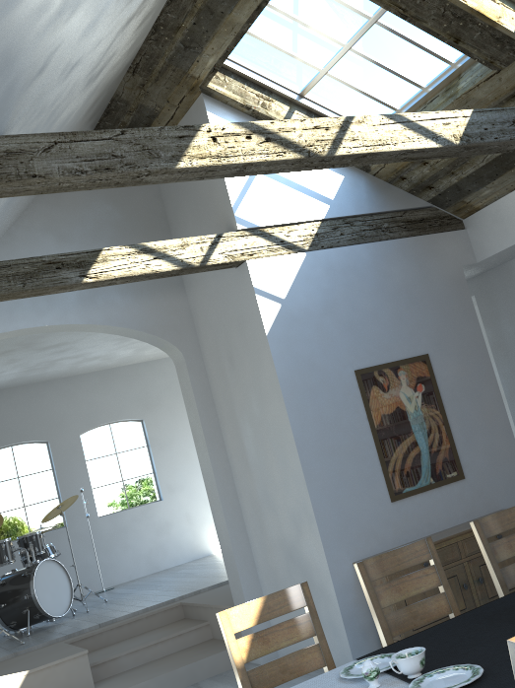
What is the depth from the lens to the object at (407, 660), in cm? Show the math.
Edges: (389, 662), (425, 662)
Physical size across the view ≈ 12.3 cm
Size in the image = 425 - 389 = 36 px
Focal length ≈ 870 px
Distance = focal length · physical size / size in the image = 870 · 12.3 / 36 = 297.2 cm
